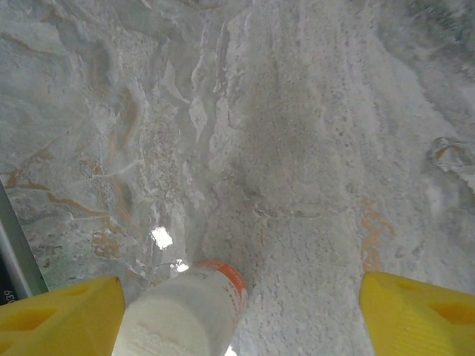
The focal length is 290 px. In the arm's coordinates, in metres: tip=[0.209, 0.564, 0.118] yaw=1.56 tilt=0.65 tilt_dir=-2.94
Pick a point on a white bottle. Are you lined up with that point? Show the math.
White bottle: at (188, 317)
Spot straight below the gripper: (264, 261)
Error right in the picture ≈ -0.022 m
Error up in the picture ≈ -0.012 m
Picture right, in the arm's axes = (cos(yaw), sin(yaw)) = (cos(1.56), sin(1.56)) = (0.011, 1.000)
Picture up, in the arm's axes = (-sin(yaw), cos(yaw)) = (-1.000, 0.011)
Move = error right × picture right + error up × picture up = -0.022 × (0.011, 1.000) + (-0.012) × (-1.000, 0.011) = (0.012, -0.022) m
Goal = tip + move = (0.209, 0.564) + (0.012, -0.022) = (0.221, 0.542) m
Distance to move = √(0.012² + (-0.022)²) = 0.025 m
Lined up (within 0.02 m)? 0.025 ≥ 0.02, so no
